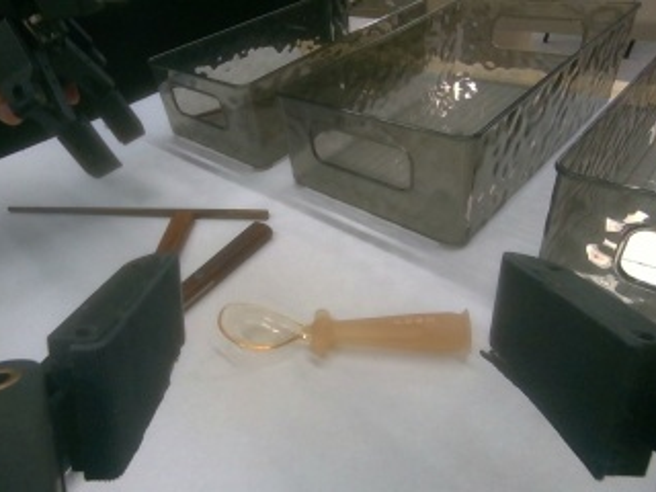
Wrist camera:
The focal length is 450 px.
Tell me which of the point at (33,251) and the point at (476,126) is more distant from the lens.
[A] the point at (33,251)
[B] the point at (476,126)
B
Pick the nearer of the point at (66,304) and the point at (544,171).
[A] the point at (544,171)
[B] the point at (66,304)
B
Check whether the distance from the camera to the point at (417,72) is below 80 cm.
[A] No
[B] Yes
B
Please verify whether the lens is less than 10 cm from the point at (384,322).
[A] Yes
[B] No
B
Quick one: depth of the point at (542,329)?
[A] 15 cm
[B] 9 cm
B
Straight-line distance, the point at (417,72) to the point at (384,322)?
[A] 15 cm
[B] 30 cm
B
